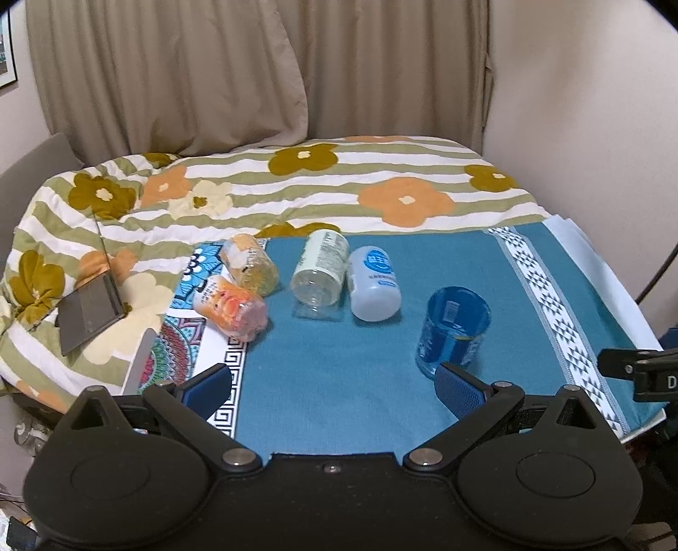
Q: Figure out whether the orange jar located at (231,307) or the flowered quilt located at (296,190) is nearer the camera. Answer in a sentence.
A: The orange jar is nearer.
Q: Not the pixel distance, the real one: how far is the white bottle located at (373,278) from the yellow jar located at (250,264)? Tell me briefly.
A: Somewhere around 15.8 centimeters.
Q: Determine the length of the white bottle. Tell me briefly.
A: Approximately 9.4 centimeters.
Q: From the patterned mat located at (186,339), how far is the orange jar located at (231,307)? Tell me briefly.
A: Just about 9.5 centimeters.
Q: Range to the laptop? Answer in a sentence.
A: The laptop sits about 67.8 centimeters away.
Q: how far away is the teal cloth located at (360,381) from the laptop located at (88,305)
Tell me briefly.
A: About 78.3 centimeters.
